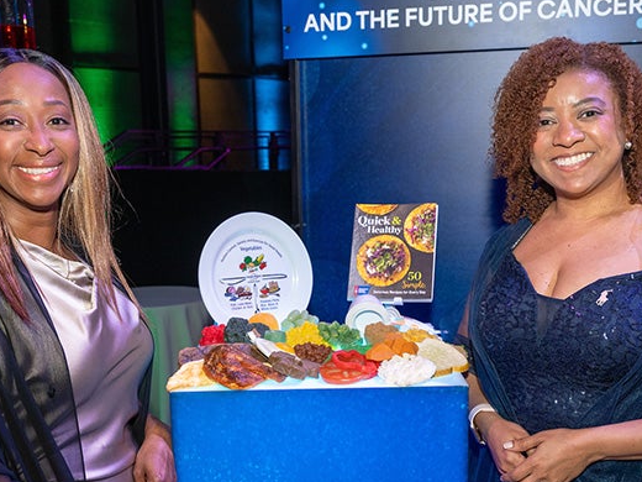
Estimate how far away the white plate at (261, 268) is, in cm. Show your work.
Edge pixels: (197, 268), (312, 268)
Physical size: about 24.7 cm
Size in the image = 312 - 197 = 115 px
Focal length: about 770 px
Depth = focal length * physical size / size in the image = 770 * 24.7 / 115 = 165.4 cm
